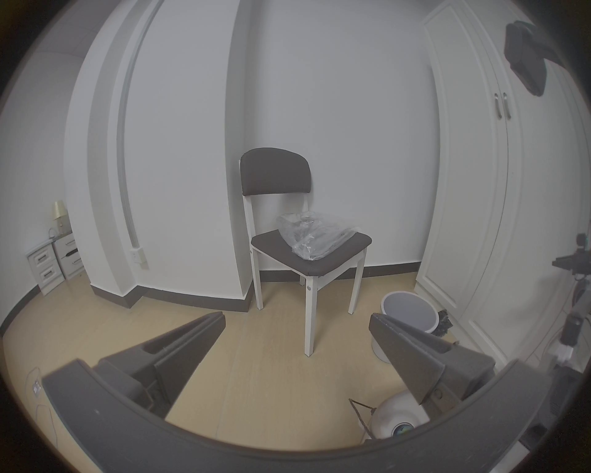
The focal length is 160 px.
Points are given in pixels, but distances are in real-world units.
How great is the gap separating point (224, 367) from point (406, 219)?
130.8cm

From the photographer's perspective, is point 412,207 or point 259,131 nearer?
point 259,131

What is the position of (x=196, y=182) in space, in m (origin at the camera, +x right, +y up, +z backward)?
(-0.411, 0.226, -0.578)

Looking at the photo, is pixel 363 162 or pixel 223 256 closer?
pixel 223 256

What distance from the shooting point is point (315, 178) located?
854 mm

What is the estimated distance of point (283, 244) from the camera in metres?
0.552

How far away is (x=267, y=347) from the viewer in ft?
1.966

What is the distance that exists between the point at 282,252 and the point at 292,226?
0.095 metres

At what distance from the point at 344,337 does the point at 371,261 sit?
0.591 m

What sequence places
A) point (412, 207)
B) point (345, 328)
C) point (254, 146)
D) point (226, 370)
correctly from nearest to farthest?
point (226, 370)
point (345, 328)
point (254, 146)
point (412, 207)

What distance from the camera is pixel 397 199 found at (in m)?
0.901

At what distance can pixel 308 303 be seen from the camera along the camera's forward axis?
0.468 metres

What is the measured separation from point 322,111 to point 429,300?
1.259 meters

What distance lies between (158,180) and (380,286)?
141.1cm

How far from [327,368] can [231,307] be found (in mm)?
566

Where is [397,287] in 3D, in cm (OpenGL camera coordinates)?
(70.3, -34.8, -94.9)

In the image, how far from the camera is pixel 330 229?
1.795 ft

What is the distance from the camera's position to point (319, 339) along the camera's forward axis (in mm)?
642

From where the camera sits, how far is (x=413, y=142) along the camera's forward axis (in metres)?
0.768

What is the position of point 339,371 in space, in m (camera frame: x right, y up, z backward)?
(0.173, -0.521, -0.488)

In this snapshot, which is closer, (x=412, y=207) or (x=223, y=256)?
(x=223, y=256)

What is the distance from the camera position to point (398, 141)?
77.2 centimetres

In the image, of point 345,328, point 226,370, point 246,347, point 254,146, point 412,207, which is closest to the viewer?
point 226,370
